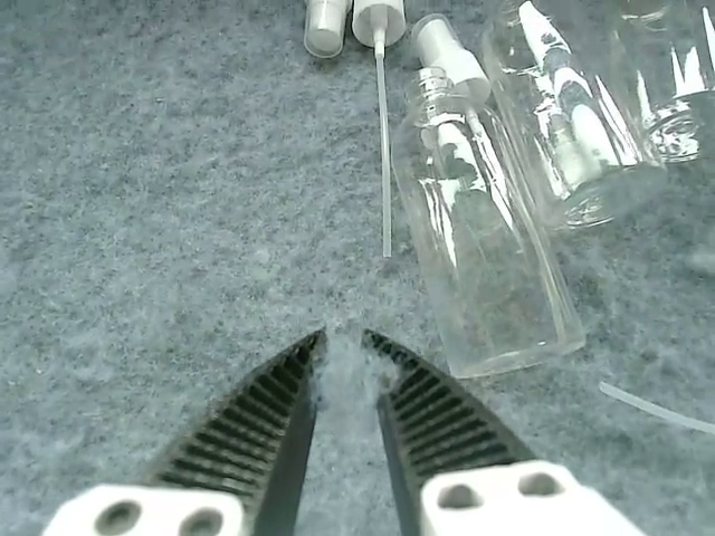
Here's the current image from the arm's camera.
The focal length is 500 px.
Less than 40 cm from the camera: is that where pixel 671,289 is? yep
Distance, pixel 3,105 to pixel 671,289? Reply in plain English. 28.1 cm
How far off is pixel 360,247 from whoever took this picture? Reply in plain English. Pixel 360,247 sits about 19.1 cm away.
